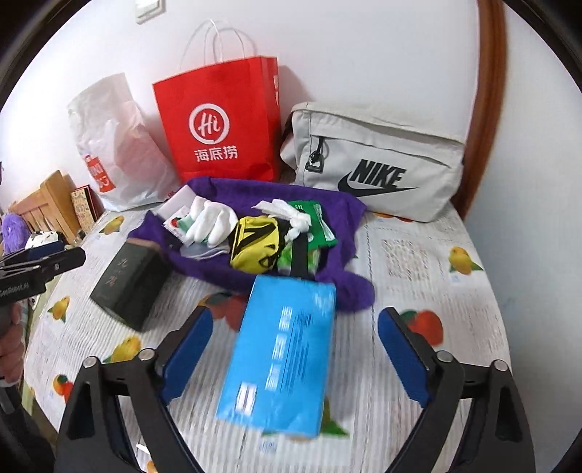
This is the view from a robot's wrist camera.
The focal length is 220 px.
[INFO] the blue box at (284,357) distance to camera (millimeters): 177
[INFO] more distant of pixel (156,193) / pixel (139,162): pixel (156,193)
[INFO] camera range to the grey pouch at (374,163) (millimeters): 339
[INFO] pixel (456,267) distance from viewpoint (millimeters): 305
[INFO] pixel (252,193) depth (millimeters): 427
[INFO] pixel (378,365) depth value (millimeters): 217
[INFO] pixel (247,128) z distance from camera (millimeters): 361
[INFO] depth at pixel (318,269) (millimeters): 290
